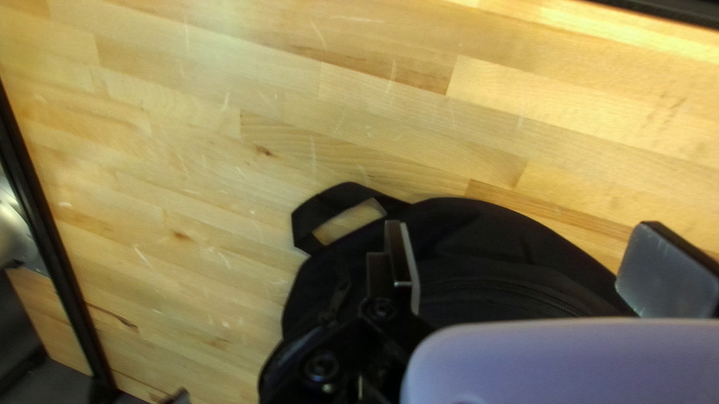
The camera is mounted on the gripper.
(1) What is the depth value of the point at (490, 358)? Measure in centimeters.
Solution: approximately 7.3cm
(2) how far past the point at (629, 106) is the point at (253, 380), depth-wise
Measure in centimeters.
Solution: approximately 32.0cm
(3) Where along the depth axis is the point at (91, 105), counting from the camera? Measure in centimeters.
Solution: approximately 38.6cm
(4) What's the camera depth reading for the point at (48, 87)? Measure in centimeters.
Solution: approximately 39.2cm
